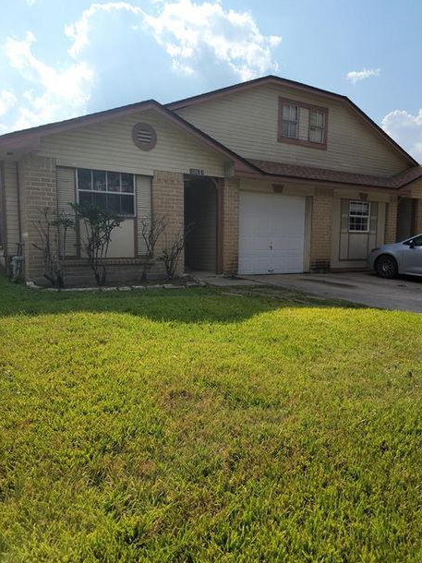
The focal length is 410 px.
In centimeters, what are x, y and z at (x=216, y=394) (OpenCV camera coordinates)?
(5, 92, 332)

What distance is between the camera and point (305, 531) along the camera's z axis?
1910mm

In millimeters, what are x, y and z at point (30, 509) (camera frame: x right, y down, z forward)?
(-900, 1133, 2042)

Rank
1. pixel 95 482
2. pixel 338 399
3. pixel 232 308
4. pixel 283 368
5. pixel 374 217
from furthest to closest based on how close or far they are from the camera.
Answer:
pixel 374 217, pixel 232 308, pixel 283 368, pixel 338 399, pixel 95 482

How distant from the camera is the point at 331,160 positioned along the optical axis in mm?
14958

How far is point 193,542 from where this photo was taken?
6.05 feet

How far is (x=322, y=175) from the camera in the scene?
1355 cm

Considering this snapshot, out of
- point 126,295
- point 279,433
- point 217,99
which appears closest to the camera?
point 279,433

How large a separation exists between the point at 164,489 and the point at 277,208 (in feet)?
38.1

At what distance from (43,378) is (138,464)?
5.04 ft

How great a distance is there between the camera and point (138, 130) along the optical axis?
10163mm

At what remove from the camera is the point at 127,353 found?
4194 millimetres

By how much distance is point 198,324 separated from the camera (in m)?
5.56

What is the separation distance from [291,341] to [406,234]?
1437cm

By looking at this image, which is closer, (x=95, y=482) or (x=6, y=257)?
(x=95, y=482)

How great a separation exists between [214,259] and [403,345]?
8216 millimetres

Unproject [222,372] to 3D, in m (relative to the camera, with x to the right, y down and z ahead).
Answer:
(0.10, 0.83, 3.75)

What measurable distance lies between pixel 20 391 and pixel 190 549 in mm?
2074

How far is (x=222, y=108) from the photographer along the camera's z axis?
42.5ft

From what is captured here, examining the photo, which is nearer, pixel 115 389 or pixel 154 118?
pixel 115 389

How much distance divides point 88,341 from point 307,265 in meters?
10.4

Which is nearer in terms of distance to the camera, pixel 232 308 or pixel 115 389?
pixel 115 389

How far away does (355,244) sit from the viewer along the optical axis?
1498cm
